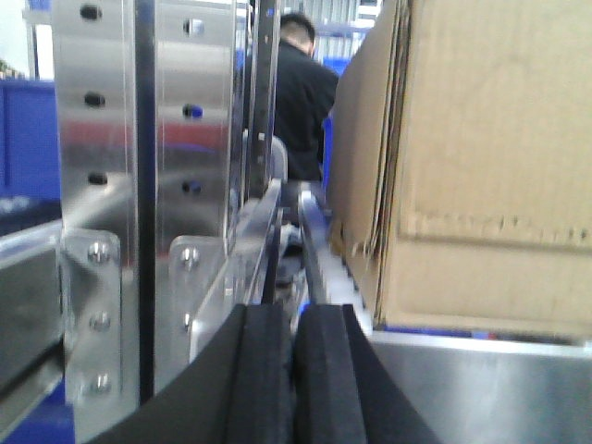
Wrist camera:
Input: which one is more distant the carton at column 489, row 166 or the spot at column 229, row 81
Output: In terms of distance to the camera, between the carton at column 489, row 166 and the spot at column 229, row 81 the larger belongs to the spot at column 229, row 81.
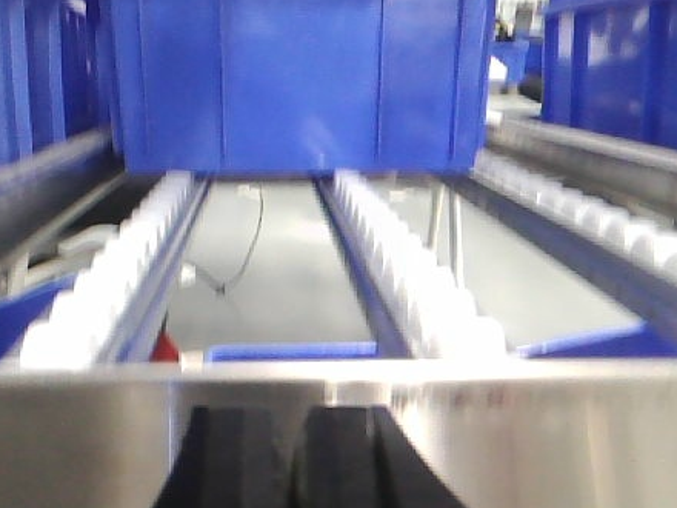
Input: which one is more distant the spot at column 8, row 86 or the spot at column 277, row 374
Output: In terms of distance to the camera, between the spot at column 8, row 86 and the spot at column 277, row 374 the larger belongs to the spot at column 8, row 86.
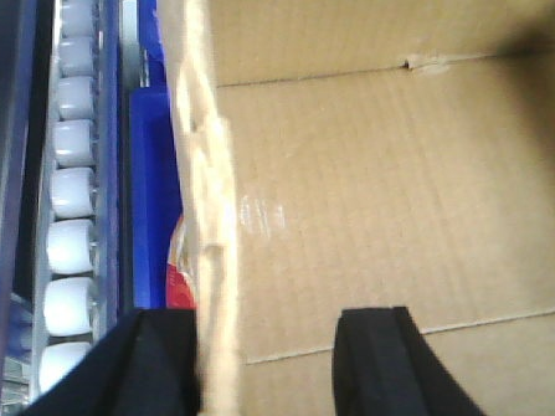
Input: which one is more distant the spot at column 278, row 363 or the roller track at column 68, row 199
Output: In terms of distance to the camera, between the spot at column 278, row 363 and the roller track at column 68, row 199 the larger belongs to the roller track at column 68, row 199.
